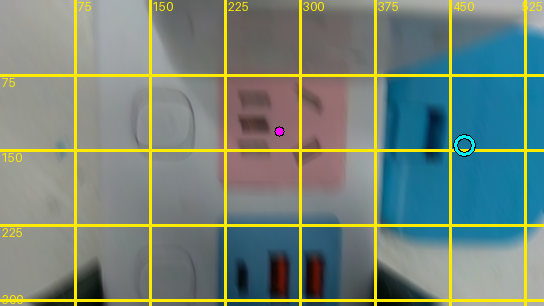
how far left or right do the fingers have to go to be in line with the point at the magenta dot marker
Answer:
Right by 1.0cm.
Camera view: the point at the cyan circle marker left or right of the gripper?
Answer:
Right.
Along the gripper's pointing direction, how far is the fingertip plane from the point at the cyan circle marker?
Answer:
Approx. 1.9cm.
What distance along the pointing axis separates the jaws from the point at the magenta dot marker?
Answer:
Approx. 1.1cm.
